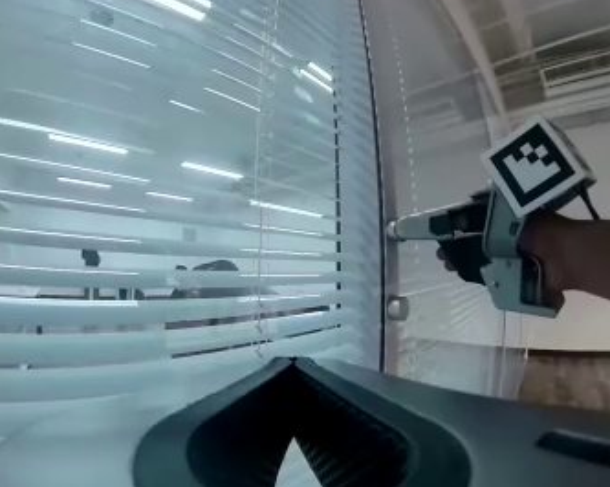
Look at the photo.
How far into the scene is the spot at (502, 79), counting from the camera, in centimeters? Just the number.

252.8

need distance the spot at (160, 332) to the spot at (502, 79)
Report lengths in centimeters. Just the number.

389.2

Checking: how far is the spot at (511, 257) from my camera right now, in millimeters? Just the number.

198

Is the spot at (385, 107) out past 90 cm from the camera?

No

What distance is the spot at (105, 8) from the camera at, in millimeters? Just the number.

126

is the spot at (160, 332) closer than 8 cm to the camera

No

